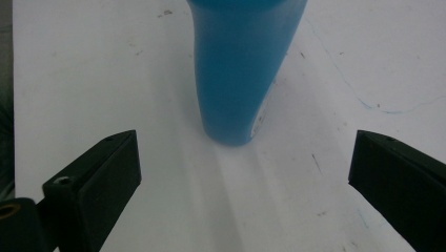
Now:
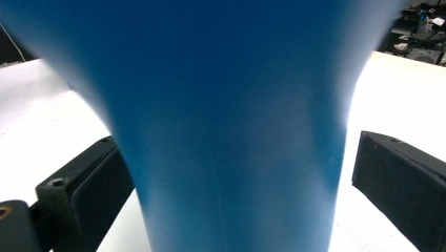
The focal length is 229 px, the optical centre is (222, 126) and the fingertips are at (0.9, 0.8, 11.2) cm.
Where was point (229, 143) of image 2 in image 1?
[242, 30]
